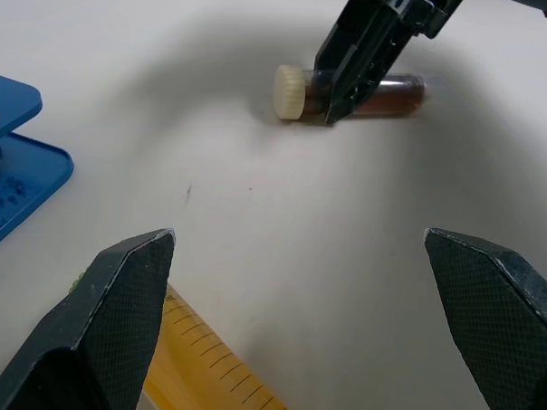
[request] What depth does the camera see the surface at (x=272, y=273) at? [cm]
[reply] About 16.0 cm.
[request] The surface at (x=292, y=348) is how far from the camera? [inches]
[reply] About 5.4 in.
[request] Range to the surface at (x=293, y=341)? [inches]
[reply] About 5.5 in.
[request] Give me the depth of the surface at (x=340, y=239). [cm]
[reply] About 17.6 cm.
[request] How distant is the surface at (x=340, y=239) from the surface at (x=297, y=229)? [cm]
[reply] About 2.1 cm.
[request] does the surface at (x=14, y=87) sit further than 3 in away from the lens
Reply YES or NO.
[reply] YES.
